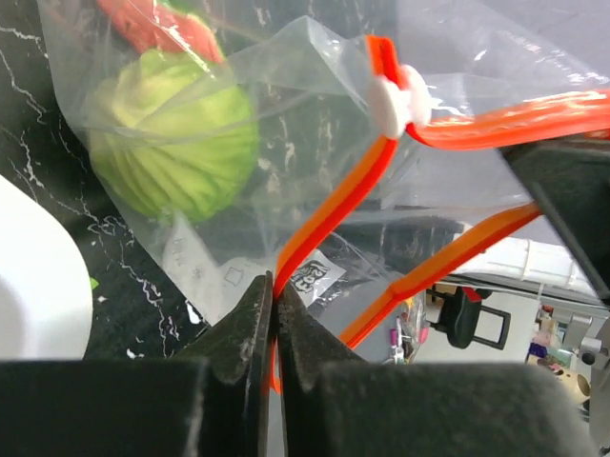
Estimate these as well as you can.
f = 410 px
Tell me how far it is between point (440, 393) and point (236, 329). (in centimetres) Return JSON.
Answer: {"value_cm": 6.5}
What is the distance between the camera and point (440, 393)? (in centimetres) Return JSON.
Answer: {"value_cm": 3.3}
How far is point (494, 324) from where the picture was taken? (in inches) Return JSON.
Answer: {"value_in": 83.3}
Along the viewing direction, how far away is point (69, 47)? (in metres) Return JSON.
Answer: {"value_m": 0.246}
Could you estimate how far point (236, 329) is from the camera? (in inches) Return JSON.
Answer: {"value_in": 3.6}
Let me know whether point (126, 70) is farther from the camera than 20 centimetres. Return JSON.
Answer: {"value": true}
